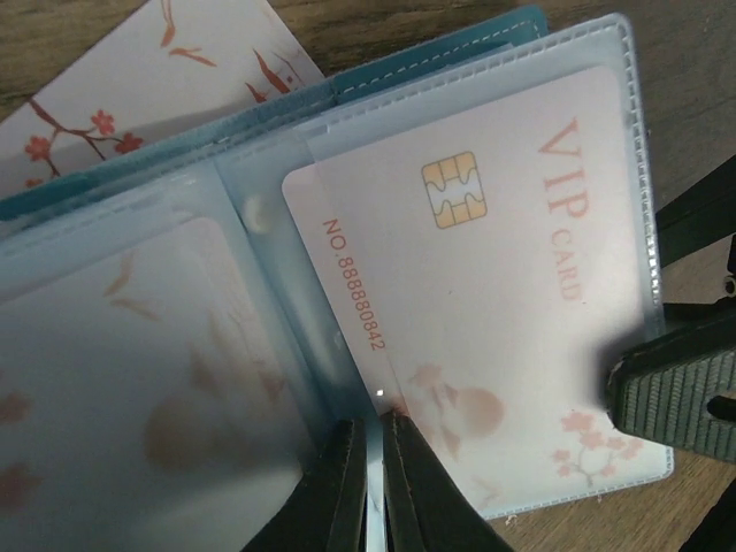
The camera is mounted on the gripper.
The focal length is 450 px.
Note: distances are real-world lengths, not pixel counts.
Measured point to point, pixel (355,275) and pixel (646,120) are 13 cm apart.
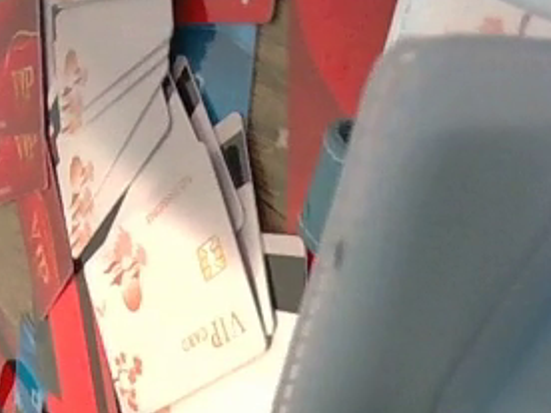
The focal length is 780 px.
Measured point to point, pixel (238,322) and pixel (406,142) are 12 cm apart.
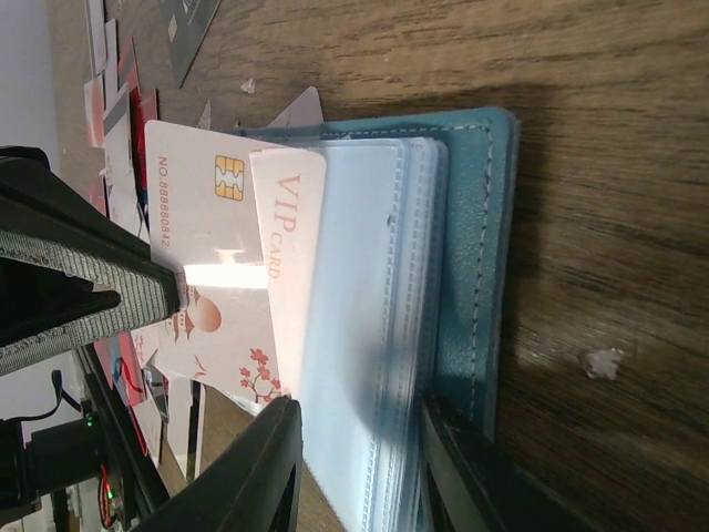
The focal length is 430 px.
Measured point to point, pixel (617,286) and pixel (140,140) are 27 cm apart.
